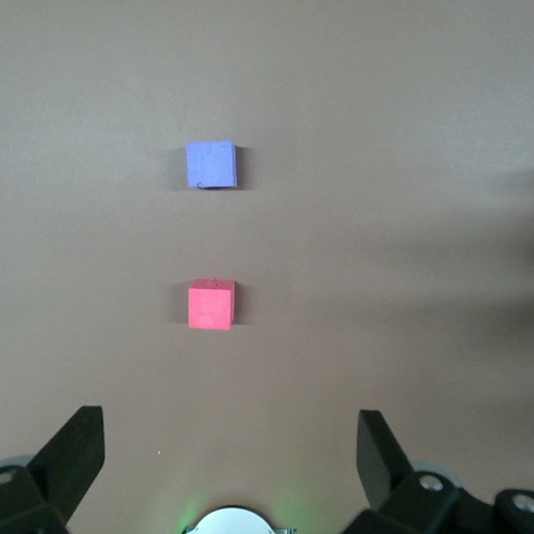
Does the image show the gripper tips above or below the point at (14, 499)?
above
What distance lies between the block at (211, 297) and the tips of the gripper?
450 millimetres
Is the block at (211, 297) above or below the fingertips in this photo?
above
